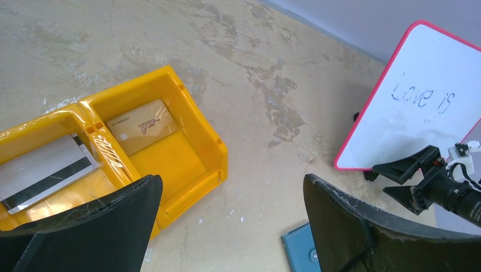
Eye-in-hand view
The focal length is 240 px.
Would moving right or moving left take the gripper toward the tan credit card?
left
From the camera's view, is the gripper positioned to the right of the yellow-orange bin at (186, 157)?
Yes.
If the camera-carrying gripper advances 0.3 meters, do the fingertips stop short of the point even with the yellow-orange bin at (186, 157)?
No.
